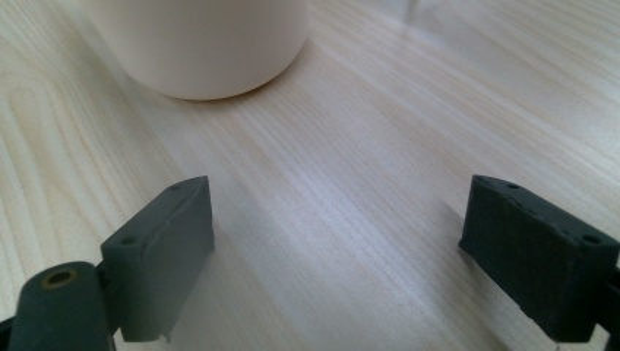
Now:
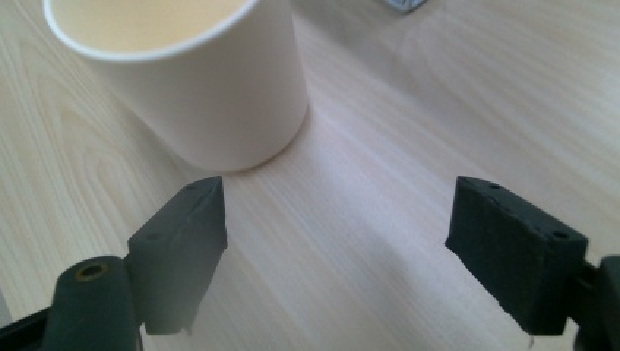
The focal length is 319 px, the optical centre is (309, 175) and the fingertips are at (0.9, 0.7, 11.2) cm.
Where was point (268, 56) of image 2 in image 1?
out of view
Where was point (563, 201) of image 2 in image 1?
out of view
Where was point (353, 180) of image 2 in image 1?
[366, 121]
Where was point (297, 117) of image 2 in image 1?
[294, 48]
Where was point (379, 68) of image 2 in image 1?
[394, 6]
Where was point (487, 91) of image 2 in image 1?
[526, 35]
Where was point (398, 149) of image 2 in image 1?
[424, 90]
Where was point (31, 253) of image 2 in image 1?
out of view
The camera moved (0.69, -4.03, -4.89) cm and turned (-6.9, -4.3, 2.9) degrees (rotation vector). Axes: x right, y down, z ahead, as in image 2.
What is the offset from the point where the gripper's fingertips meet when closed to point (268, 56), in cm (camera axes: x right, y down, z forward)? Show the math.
Match in image 1: out of view, so can't triangulate
Estimated depth ≈ 11.8 cm
Right of the camera = (x − centre x) × depth / focal length = (268 − 309) × 11.8 / 319 = -1.5 cm
Down from the camera = (y − centre y) × depth / focal length = (56 − 175) × 11.8 / 319 = -4.4 cm
From the fingertips = (right, down, depth) − fingertips = (-1.5, -4.4, 11.8) − (0.9, 0.7, 11.2) = (-2.4, -5.1, 0.6) cm
Would the fingertips close on that exact spot? no
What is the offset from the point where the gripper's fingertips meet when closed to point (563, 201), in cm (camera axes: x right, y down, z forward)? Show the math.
Match in image 1: out of view, so can't triangulate
Estimated depth ≈ 15.5 cm
Right of the camera ≈ 12.5 cm
Down from the camera ≈ 1.3 cm
From the fingertips = (right, down, depth) − fingertips = (12.5, 1.3, 15.5) − (0.9, 0.7, 11.2) = (11.6, 0.6, 4.3) cm
Would the fingertips close on that exact spot? no
